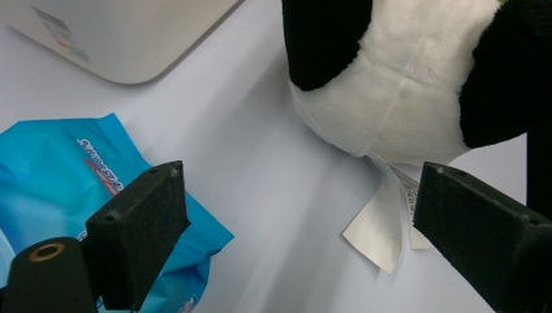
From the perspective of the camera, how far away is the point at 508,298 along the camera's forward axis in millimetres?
66

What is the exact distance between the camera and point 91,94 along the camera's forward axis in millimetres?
219

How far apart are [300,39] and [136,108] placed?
0.464 feet

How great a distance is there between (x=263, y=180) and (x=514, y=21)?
149 mm

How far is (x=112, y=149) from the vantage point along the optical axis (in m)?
0.158

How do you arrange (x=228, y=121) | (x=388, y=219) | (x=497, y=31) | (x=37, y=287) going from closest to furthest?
(x=37, y=287) → (x=497, y=31) → (x=388, y=219) → (x=228, y=121)

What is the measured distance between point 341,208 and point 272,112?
0.292ft

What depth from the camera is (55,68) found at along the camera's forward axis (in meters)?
0.228

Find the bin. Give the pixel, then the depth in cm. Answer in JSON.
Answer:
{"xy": [123, 39], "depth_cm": 17.8}

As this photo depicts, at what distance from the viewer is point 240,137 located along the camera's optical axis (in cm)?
20.9

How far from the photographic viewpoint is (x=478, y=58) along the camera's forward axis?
0.125 meters

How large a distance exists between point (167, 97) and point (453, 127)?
0.196m

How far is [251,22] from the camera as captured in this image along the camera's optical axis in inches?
10.61

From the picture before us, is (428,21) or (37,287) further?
(428,21)

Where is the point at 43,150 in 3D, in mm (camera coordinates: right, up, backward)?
(-106, 2, -128)

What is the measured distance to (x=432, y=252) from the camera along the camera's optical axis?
17.9cm

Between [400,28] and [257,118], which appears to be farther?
[257,118]

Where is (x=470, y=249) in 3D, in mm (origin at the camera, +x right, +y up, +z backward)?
(54, -26, -77)
